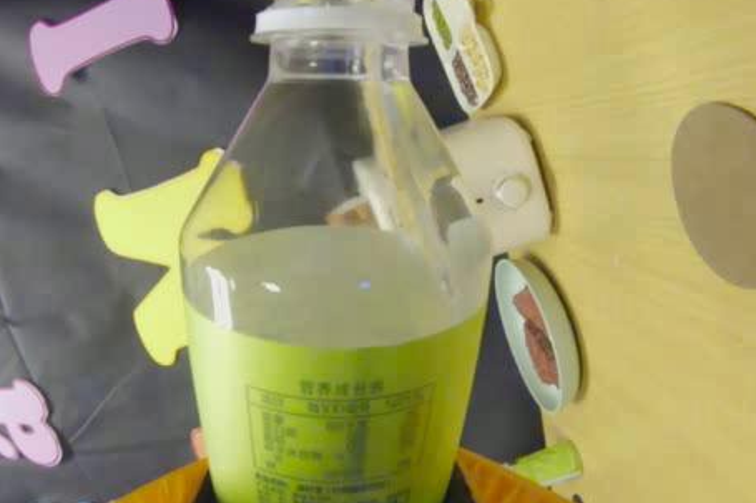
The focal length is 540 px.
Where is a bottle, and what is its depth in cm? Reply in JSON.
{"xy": [336, 258], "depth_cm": 8.5}
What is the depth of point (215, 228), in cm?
9.2
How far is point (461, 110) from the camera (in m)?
0.703
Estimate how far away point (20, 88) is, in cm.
76.9
